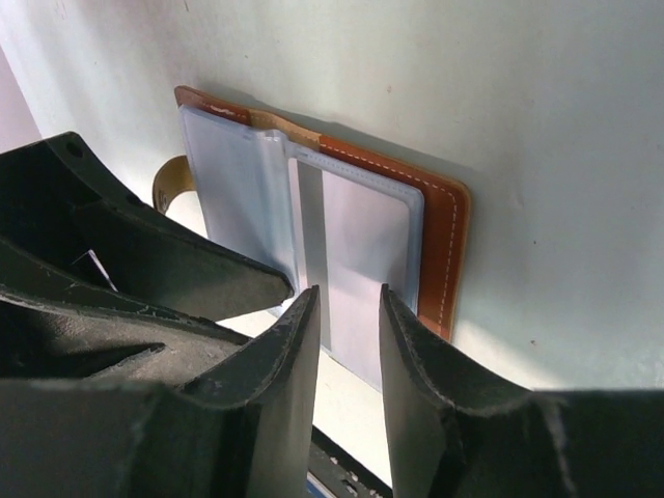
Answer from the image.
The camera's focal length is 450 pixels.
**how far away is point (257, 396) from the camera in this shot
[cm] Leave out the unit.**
6.7

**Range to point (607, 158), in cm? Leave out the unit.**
8.9

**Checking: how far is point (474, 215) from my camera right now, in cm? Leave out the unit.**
12.1

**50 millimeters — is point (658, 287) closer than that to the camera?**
nope

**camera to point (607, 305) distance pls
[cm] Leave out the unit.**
10.2

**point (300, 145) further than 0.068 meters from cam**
yep

